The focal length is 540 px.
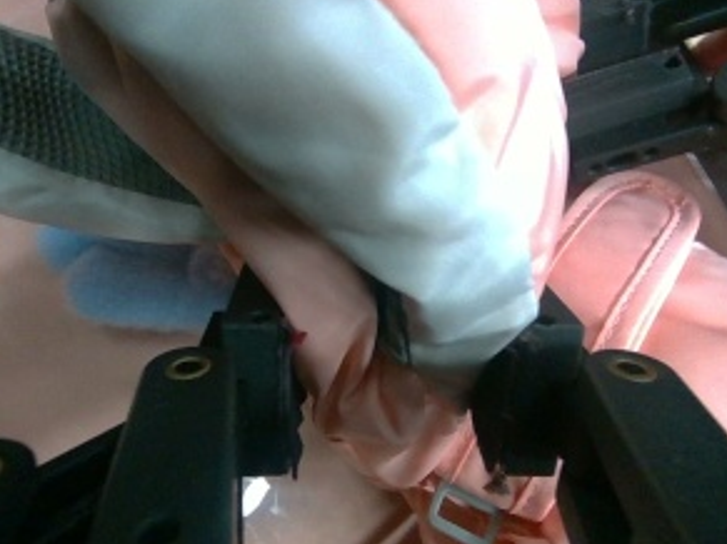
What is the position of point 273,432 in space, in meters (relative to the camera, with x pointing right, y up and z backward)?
(-0.014, -0.024, -0.081)

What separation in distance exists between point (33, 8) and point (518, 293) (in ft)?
0.538

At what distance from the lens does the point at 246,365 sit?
77 mm

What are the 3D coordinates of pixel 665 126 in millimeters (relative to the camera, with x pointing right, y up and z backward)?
(56, 27, -104)

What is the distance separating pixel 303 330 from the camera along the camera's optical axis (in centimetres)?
8.2

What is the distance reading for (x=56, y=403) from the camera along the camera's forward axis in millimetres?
139

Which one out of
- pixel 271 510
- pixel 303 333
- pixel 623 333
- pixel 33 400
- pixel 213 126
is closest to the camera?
pixel 213 126

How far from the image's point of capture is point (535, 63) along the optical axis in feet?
0.239

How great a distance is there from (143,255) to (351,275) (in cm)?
9.8

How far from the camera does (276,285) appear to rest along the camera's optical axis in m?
0.081

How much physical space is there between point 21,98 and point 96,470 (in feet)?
0.188

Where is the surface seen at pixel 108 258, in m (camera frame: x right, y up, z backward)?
(-0.074, 0.004, -0.152)

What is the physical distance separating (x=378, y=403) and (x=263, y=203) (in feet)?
0.121

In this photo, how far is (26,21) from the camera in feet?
0.498

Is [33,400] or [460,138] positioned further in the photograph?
[33,400]

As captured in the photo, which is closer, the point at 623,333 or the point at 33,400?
the point at 623,333

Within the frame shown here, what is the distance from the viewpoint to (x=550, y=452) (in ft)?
0.273

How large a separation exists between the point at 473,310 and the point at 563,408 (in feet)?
0.067

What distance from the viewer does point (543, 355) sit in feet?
0.250

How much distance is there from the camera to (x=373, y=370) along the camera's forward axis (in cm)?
8.7

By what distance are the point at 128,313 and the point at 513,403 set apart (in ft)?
0.378

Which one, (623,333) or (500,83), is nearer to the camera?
(500,83)

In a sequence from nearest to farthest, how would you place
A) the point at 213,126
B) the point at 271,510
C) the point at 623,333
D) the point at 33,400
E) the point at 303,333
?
the point at 213,126 < the point at 303,333 < the point at 623,333 < the point at 33,400 < the point at 271,510
